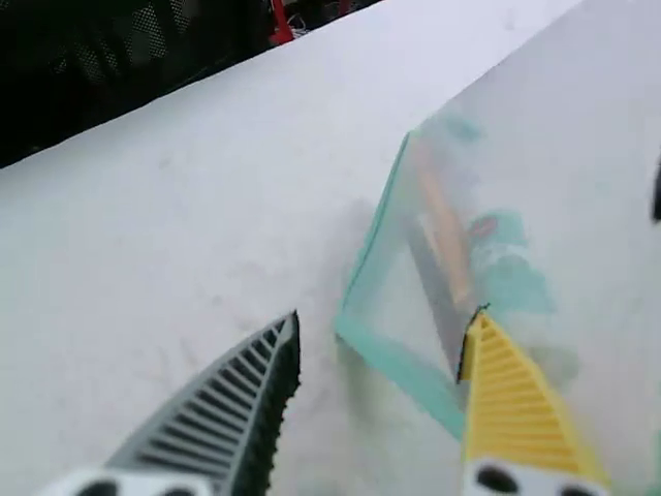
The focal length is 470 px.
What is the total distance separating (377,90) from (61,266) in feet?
1.004

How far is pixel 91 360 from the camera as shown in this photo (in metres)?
0.270

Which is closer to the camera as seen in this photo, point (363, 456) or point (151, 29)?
point (363, 456)

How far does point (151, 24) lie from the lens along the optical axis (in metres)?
0.533

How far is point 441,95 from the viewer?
421 millimetres

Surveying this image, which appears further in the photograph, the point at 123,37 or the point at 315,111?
the point at 123,37

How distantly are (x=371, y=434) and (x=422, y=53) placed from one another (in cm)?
39.9

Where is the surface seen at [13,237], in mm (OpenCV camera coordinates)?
(-241, -7, 356)

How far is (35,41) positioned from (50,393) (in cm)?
37.6

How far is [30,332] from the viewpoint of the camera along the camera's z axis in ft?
0.953

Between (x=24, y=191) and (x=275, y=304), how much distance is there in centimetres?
26.7

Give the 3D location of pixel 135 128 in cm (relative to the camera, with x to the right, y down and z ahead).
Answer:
(-18.5, -11.2, 44.5)

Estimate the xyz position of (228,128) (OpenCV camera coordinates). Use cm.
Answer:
(-9.3, -10.8, 42.7)

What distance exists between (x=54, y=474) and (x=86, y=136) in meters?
0.323

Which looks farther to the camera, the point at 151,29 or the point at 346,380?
the point at 151,29

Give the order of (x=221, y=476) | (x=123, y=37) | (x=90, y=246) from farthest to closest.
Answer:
(x=123, y=37)
(x=90, y=246)
(x=221, y=476)

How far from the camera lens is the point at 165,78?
59.3 centimetres

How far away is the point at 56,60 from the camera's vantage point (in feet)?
1.611

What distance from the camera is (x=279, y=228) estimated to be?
326mm

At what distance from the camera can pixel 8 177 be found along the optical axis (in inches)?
16.25

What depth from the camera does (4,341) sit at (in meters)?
0.288

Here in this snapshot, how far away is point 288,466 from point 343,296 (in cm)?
9.7

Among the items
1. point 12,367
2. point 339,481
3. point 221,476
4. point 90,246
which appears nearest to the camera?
point 221,476
